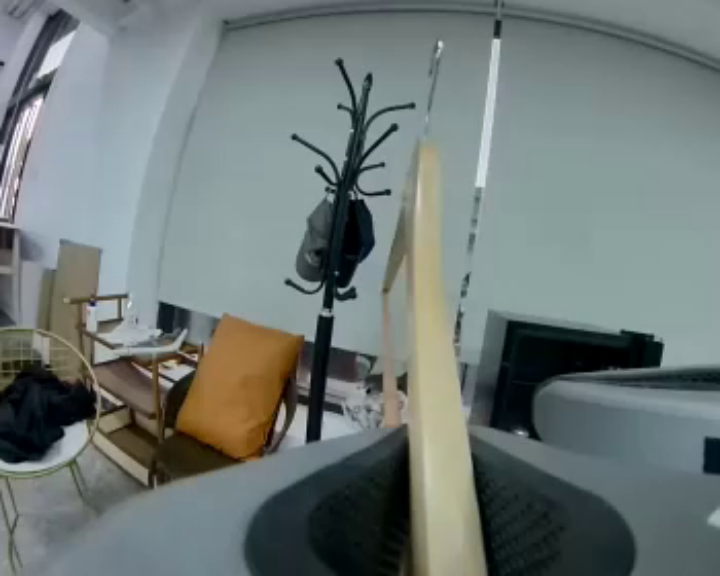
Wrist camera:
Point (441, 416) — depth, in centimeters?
9.0 cm.
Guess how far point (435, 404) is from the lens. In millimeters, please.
About 93 mm.
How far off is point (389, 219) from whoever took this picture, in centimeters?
That's 136.0 cm.
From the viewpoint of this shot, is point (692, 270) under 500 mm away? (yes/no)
No.
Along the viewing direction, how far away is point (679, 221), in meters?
Maybe 0.940 m.
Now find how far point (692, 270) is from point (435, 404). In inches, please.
I get 66.8 in.
